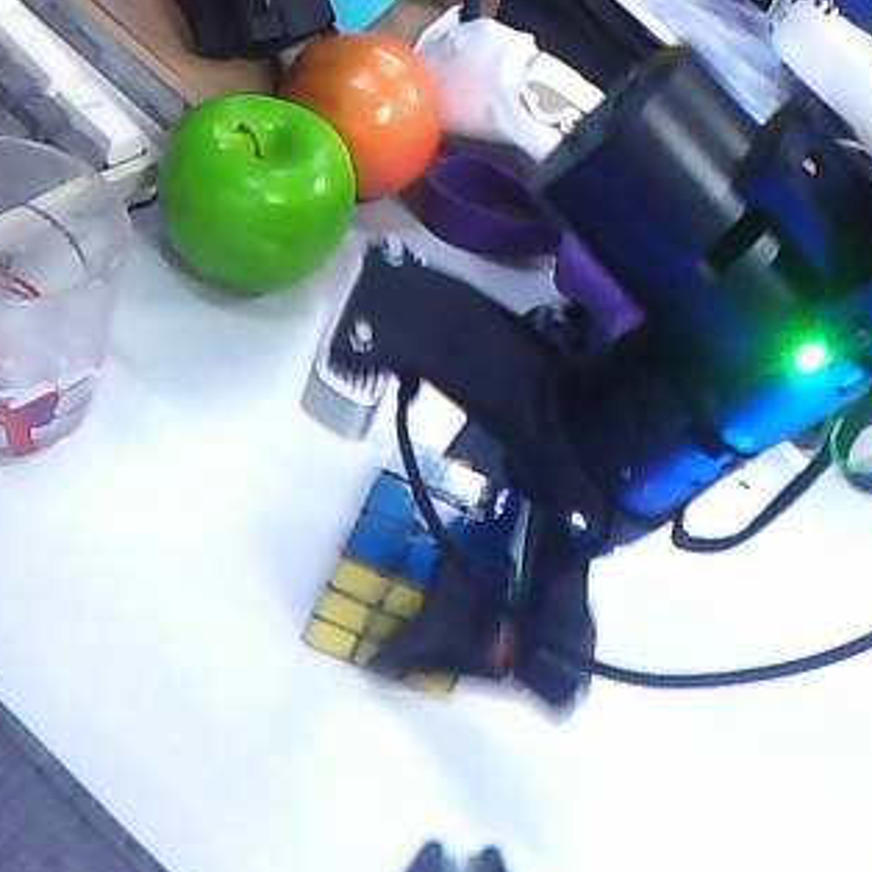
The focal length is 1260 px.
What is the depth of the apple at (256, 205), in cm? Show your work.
Actual span ≈ 8.0 cm
Edge pixels: (256, 95), (256, 290)
Apparent span = 290 − 95 = 195 px
Depth = focal length × actual span / apparent span = 1260 × 8.0 / 195 = 51.7 cm
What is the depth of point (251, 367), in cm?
52.1
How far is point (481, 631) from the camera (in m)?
0.402
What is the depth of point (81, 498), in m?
0.453
